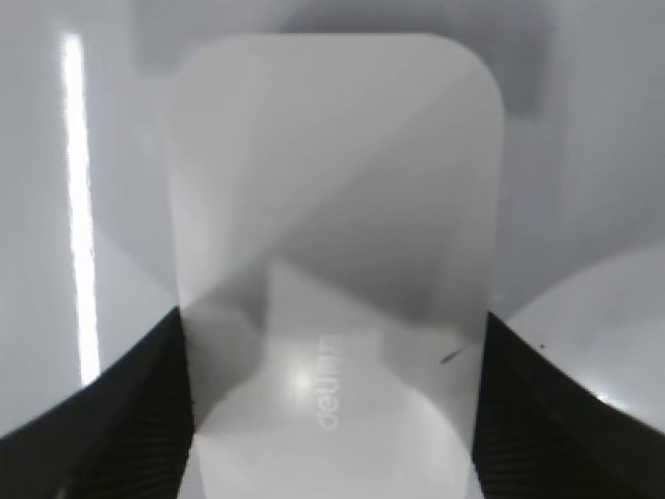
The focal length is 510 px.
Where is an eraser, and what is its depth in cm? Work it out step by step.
Position in the image: (333, 208)
Edge pixels: (177, 266), (490, 266)
Span in the image = 490 - 177 = 313 px
True span ≈ 6.1 cm
Distance = focal length * true span / span in the image = 510 * 6.1 / 313 = 9.9 cm
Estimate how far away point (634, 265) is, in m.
0.113
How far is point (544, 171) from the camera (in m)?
0.106
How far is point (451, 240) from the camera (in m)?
0.096
